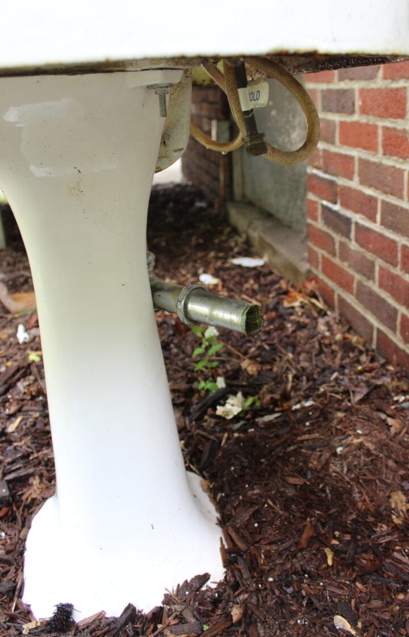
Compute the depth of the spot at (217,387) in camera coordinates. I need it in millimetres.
1549
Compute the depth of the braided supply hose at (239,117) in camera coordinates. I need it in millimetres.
1029
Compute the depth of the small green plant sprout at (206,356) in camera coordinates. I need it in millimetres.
1640
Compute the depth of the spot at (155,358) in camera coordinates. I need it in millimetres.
1150
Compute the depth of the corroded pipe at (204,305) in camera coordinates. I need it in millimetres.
1114
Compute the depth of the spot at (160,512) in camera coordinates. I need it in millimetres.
1176
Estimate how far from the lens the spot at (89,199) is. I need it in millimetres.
1053
